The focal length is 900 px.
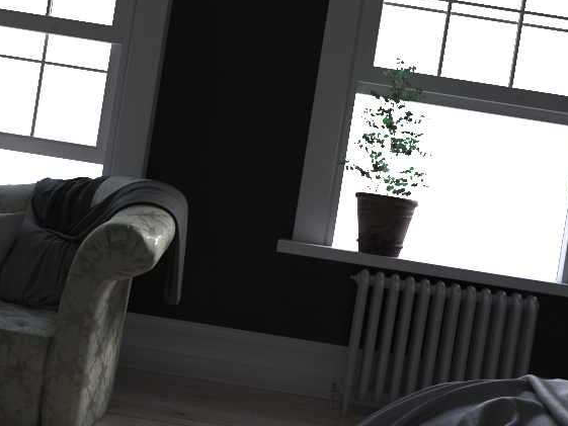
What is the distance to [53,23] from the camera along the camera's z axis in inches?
210

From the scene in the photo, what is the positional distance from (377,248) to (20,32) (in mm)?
2487

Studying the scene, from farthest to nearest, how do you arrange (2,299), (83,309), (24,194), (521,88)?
(521,88) > (24,194) > (2,299) > (83,309)

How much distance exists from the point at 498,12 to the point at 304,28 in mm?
1152

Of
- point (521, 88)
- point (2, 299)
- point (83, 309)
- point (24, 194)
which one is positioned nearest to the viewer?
point (83, 309)

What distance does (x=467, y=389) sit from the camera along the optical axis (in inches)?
106

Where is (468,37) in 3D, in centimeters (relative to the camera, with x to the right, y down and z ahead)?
(109, -103, 527)

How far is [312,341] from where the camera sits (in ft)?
17.7

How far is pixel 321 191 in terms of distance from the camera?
526 centimetres

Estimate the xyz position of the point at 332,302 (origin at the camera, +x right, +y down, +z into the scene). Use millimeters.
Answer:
(294, 537, 5399)

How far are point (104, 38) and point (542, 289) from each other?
293 centimetres

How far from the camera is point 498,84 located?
5.27 metres

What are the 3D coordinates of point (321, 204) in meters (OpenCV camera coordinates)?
(0.22, -0.05, 5.26)

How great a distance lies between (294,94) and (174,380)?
1.84 metres

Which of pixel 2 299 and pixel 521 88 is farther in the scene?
pixel 521 88

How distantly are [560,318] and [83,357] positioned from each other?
116 inches

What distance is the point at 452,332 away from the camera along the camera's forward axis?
499 centimetres

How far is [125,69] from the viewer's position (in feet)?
17.5

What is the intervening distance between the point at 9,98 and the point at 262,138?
1.54 metres

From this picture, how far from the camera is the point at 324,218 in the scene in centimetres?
526

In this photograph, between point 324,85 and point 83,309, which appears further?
point 324,85

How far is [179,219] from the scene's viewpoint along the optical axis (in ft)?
13.6
